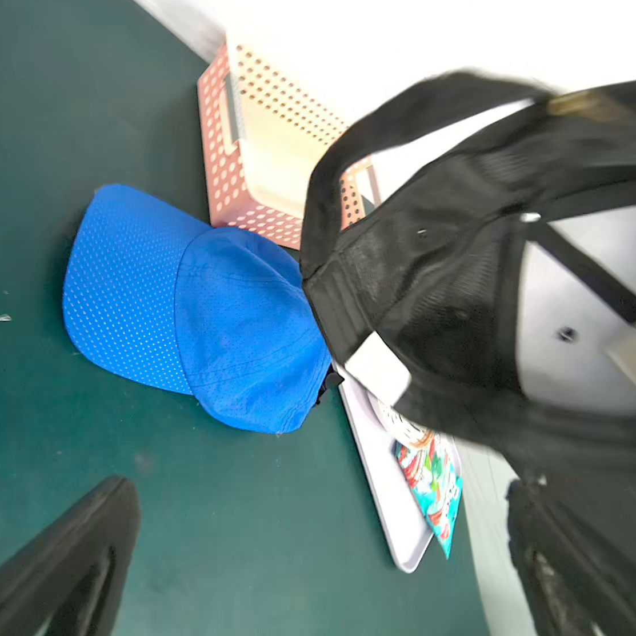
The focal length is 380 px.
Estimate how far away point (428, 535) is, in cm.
55.9
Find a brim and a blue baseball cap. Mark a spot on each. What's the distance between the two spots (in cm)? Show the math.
Brim: pixel (134, 239), depth ≈ 31.7 cm
Blue baseball cap: pixel (187, 312), depth ≈ 33.0 cm
Gap in the image plane ≈ 7.0 cm
Depth gap = 33.0 - 31.7 = 1.3 cm
Straight-line distance = sqrt(gap in the image plane^2 + depth gap^2) = sqrt(7.0^2 + 1.3^2) = 7.1 cm
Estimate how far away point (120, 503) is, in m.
0.088
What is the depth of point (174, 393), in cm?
34.3
